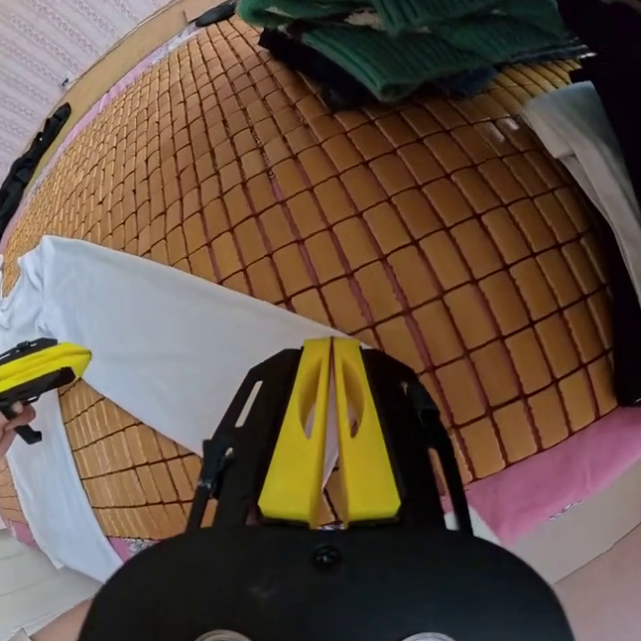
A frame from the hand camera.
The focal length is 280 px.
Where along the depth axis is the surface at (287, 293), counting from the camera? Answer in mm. ~199 mm
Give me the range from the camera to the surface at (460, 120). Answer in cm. ~18.1 cm
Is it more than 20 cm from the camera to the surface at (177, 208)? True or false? True
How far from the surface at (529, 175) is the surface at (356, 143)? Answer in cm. ~14.0 cm
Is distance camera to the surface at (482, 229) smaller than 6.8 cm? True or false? False
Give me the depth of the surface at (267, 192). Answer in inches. ~8.7 in
